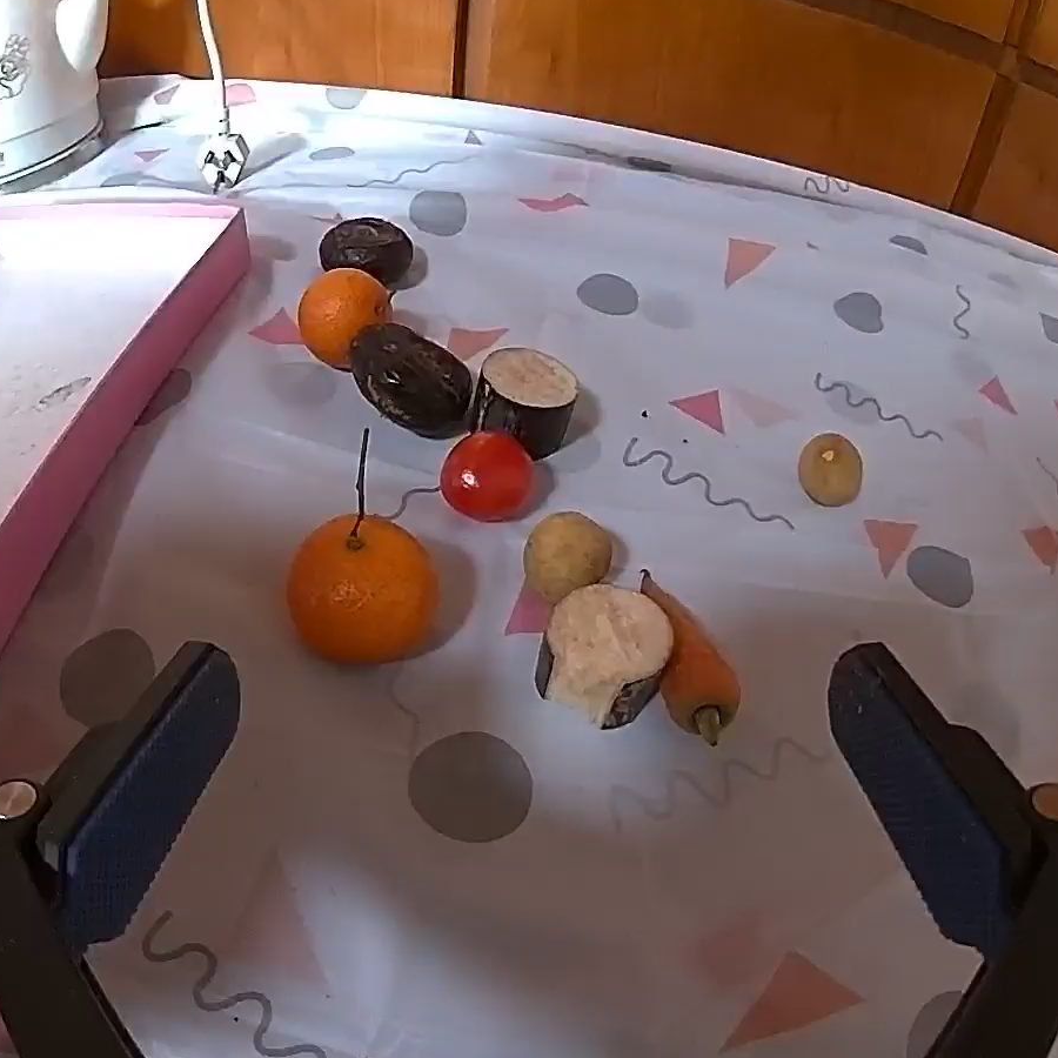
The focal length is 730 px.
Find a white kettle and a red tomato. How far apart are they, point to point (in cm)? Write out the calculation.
White kettle: pixel (8, 53), depth ≈ 33.9 cm
Red tomato: pixel (486, 479), depth ≈ 22.7 cm
Gap across the image ≈ 42.9 cm
Depth gap = 33.9 − 22.7 = 11.2 cm
Distance = √(gap across the image² + depth gap²) = √(42.9² + 11.2²) = 44.3 cm
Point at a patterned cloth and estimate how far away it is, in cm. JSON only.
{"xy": [433, 903], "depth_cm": 14.0}
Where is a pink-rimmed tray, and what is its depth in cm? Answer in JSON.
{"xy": [21, 340], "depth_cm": 26.8}
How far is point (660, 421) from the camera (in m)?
0.288
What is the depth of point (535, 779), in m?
0.169
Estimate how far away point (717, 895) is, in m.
0.148
